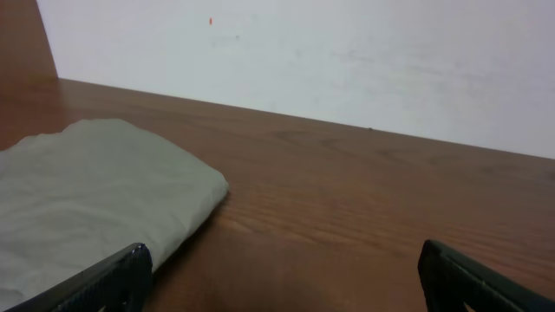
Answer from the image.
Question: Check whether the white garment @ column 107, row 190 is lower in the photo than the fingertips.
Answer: no

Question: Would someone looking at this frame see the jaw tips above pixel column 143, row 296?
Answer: yes

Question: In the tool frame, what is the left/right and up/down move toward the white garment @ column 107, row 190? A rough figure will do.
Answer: 15 centimetres to the left and 6 centimetres down

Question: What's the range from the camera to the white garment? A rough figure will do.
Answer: 25 centimetres

